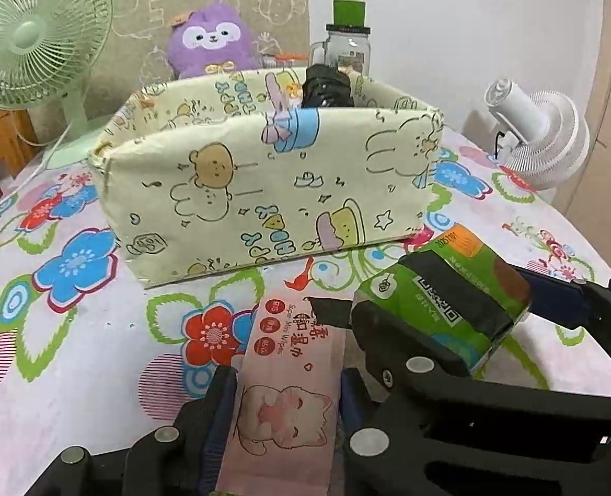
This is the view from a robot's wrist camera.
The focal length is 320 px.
What's the range from the camera to the surface at x=466, y=332? Round it. Write numbers in words.
Answer:
ten centimetres
Tell me: the surface at x=88, y=216 or the surface at x=448, y=50, which is nearer the camera?
Answer:
the surface at x=88, y=216
Compute the depth of the surface at x=304, y=330 in camera coordinates. Round it. Write numbers in words.
Answer:
thirteen centimetres
If you measured from the camera, would the surface at x=96, y=400 or the surface at x=65, y=221 be closer?
Answer:
the surface at x=96, y=400
